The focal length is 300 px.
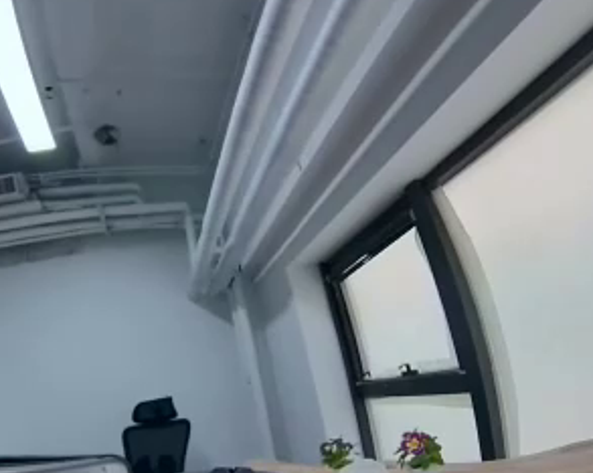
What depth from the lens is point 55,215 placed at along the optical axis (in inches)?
85.80

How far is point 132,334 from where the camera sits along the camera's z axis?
92.54 inches

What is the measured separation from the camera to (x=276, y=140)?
130.1 centimetres

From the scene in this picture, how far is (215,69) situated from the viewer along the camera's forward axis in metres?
2.233

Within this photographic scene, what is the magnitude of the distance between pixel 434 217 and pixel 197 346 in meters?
2.184

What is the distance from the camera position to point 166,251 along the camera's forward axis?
2.879m

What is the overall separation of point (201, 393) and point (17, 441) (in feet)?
5.687

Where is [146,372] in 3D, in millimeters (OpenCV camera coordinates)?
(-1286, 1149, 2235)

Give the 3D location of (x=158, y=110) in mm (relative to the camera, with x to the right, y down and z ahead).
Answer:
(-1072, -1093, 2379)

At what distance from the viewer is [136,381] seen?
7.102 feet

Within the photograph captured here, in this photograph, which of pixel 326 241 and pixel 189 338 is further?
pixel 189 338

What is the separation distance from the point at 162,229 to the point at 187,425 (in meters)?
2.006

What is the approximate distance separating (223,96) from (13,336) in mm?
2790

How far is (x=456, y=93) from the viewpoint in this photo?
3.131ft

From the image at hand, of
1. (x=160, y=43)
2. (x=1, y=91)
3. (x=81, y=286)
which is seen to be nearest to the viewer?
(x=1, y=91)

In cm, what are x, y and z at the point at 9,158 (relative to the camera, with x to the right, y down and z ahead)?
(-253.2, -90.8, 212.3)

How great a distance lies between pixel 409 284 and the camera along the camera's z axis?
155.9 cm

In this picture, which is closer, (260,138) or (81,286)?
(260,138)

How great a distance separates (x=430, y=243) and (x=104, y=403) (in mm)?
2629

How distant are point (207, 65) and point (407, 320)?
7.128 ft

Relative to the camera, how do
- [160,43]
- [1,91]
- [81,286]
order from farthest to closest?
[81,286] > [160,43] > [1,91]

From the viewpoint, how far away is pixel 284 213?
1.916 meters
